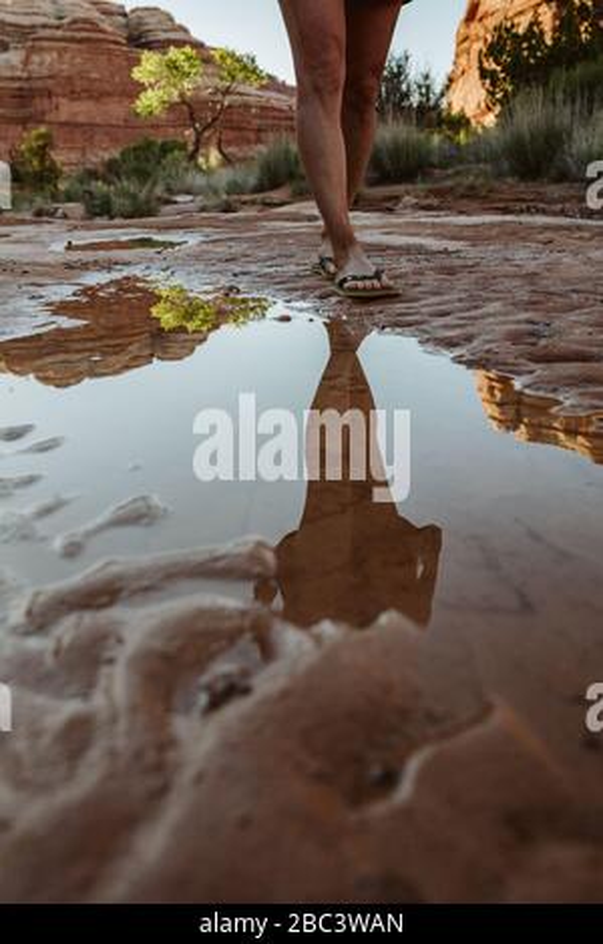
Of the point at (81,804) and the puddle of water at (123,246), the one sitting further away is the puddle of water at (123,246).
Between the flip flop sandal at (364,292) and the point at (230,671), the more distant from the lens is the flip flop sandal at (364,292).
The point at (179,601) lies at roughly 1.006 m from the camera.
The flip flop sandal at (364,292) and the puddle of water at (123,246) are 1.950 m apart.
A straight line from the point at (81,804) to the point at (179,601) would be 0.222 m long.
